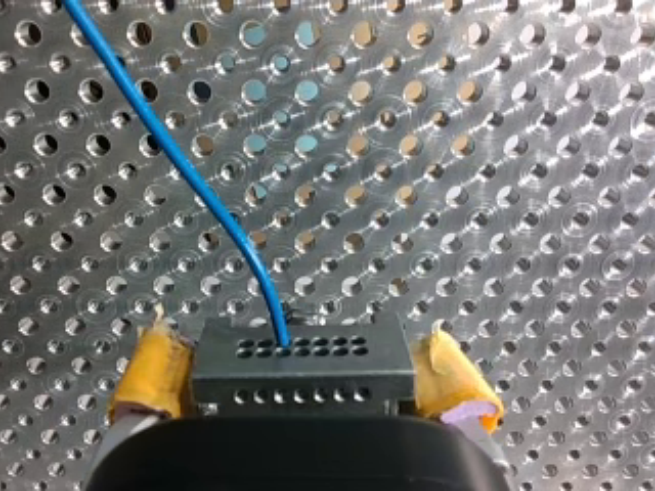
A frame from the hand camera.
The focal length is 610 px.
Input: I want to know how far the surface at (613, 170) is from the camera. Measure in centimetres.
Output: The depth is 25.2 cm.
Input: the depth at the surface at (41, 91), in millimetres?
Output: I'd say 231 mm.
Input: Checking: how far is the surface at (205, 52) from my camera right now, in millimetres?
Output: Estimated at 226 mm.
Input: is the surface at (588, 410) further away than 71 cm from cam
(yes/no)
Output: No.
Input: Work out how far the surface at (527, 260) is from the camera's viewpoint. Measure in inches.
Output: Approximately 10.4 in.
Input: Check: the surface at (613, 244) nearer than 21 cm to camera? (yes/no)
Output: No.
